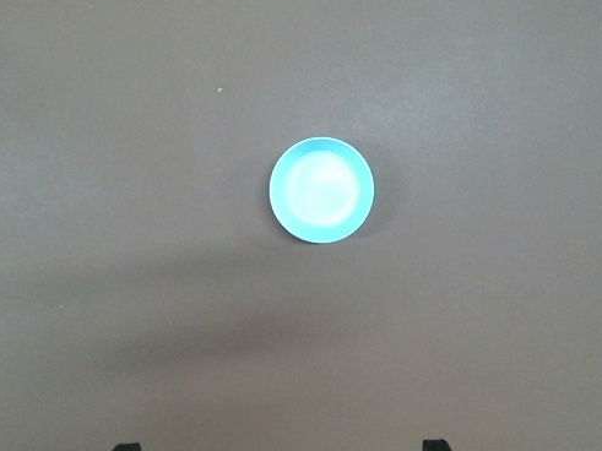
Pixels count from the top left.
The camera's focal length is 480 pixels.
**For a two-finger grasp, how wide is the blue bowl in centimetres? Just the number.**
12.5

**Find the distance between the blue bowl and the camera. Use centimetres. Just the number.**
58.2

